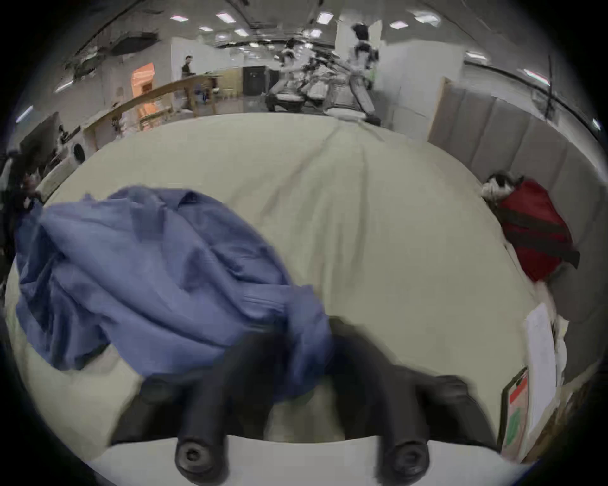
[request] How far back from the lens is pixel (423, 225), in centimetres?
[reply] 19.3 cm
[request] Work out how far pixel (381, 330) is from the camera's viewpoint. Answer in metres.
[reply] 0.110 m
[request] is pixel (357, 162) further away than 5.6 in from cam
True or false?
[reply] true
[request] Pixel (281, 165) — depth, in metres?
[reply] 0.249 m
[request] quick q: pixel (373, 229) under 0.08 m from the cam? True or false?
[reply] false
